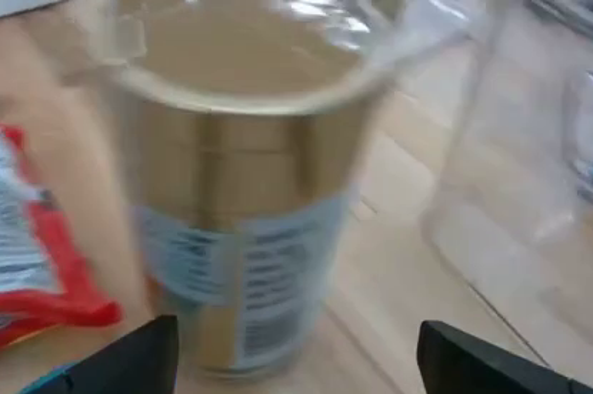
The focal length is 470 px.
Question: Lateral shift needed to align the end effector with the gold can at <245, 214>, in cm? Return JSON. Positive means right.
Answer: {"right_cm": -1.3}

